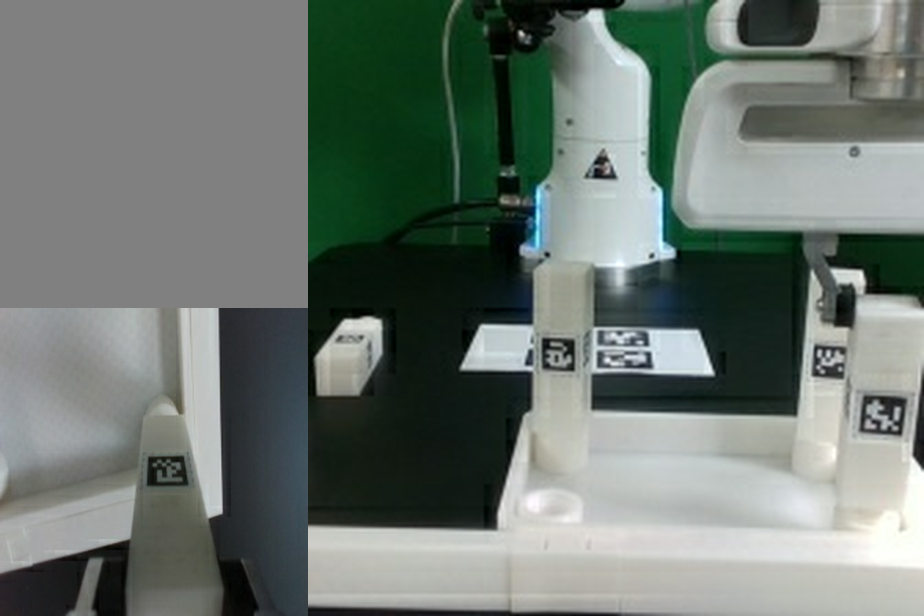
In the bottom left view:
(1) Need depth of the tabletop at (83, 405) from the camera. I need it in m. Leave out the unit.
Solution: 0.200
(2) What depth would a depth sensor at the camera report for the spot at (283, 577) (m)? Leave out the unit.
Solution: 0.239
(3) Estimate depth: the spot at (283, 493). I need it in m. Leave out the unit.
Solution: 0.221
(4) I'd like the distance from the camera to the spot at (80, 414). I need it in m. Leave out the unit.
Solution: 0.201
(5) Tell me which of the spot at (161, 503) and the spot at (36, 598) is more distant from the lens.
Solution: spot at (36, 598)
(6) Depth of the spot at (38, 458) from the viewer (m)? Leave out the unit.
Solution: 0.207
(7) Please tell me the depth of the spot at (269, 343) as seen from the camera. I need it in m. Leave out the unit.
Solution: 0.195
